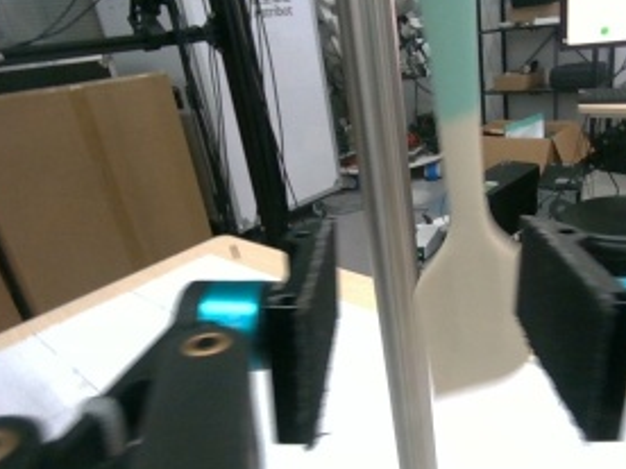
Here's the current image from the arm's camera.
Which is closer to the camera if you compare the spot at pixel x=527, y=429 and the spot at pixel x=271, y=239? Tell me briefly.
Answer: The spot at pixel x=527, y=429 sits closer.
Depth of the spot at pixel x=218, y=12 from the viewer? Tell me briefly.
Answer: It's 144 centimetres away.
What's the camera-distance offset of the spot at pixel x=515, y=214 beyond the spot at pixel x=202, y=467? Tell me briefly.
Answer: Depth difference is 175 centimetres.
